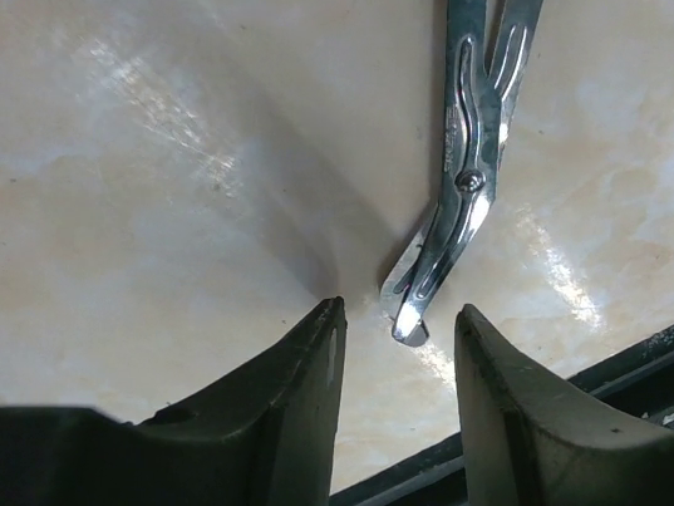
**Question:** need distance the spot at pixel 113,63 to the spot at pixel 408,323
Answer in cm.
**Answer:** Straight line: 10 cm.

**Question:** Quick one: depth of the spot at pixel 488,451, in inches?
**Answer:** Somewhere near 3 in.

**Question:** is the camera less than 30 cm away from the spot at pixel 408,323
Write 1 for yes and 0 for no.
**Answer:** 1

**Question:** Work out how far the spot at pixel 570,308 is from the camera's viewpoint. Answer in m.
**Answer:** Estimated at 0.16 m.

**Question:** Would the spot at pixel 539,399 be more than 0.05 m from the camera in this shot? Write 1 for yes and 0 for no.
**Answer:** 1

